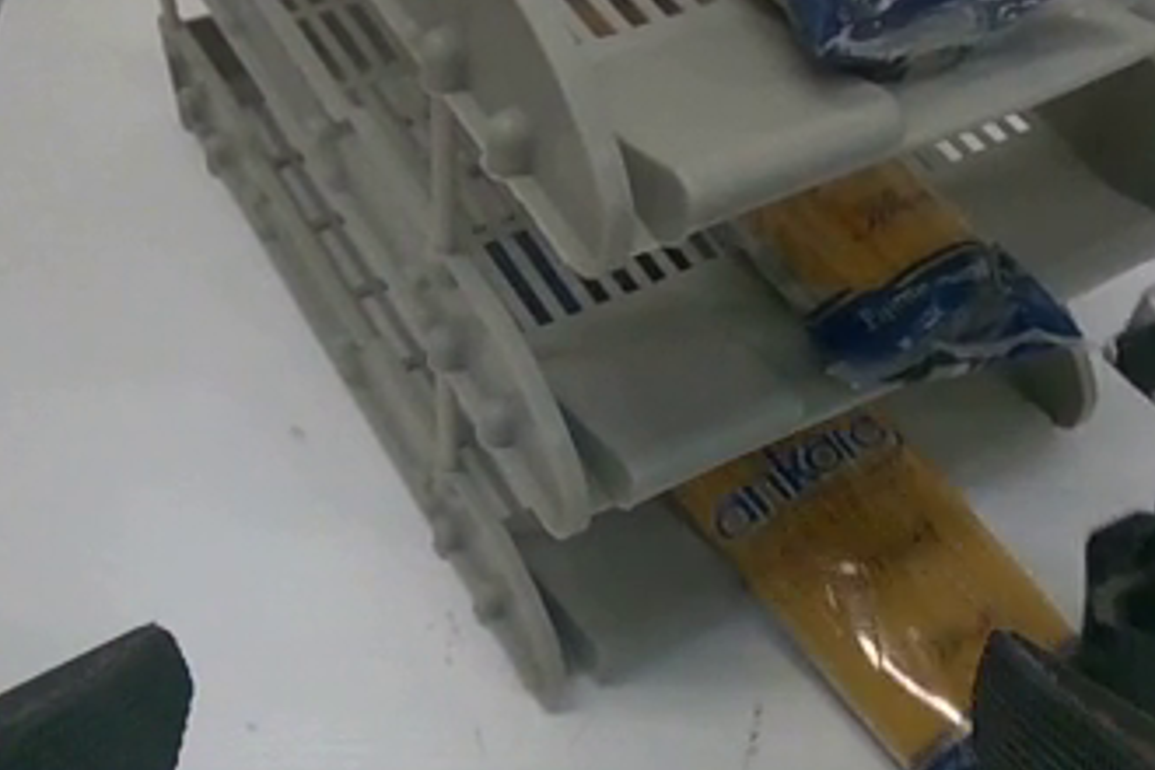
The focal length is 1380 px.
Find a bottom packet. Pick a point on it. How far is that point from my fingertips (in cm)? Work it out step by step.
Where the fingertips would meet: pixel (570, 653), depth ≈ 14.9 cm
Bottom packet: pixel (841, 523), depth ≈ 46.5 cm
Ahead = object depth − fingertip depth = 46.5 − 14.9 = 31.6 cm
Right of the fingertips ≈ 7.9 cm
Down from the fingertips ≈ -0.9 cm
Distance = √(ahead² + right² + down²) = √(31.6² + 7.9² + (-0.9)²) = 32.6 cm
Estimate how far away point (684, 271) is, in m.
0.413
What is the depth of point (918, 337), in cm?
37.6
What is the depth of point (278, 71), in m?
0.428
